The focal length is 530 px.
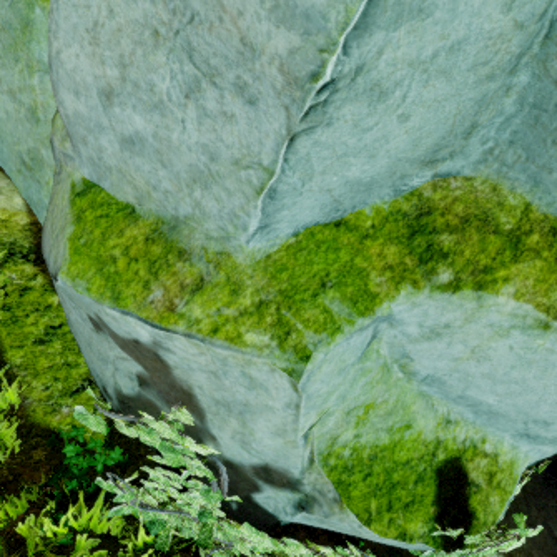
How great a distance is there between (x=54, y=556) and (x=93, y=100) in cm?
310

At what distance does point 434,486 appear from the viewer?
3.78 meters

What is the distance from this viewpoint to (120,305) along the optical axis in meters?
3.61

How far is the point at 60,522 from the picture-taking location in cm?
396

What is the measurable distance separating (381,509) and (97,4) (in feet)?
11.7

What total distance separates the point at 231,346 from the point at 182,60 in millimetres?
1601

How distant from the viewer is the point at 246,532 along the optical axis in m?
3.32

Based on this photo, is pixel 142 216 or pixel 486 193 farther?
pixel 142 216

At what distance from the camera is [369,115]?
2738 mm

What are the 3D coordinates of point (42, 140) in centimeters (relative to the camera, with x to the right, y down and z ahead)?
(-226, -131, 568)

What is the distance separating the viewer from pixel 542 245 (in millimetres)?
3166

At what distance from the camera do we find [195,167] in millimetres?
3319

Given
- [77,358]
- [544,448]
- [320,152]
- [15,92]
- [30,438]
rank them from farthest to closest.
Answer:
[15,92]
[77,358]
[30,438]
[544,448]
[320,152]

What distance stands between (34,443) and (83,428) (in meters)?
0.37

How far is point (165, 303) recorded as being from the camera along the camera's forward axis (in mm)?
3489

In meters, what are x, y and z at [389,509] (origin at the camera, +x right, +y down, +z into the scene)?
(0.80, 1.66, 3.61)

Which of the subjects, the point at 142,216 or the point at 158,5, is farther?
the point at 142,216

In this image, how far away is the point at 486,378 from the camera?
11.2 ft

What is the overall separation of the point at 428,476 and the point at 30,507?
299 cm

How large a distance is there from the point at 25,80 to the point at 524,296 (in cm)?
498

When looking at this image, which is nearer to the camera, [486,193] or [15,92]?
[486,193]

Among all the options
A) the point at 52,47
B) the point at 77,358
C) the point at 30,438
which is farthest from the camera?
the point at 77,358

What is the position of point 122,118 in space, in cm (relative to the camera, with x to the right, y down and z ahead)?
(-94, -97, 357)
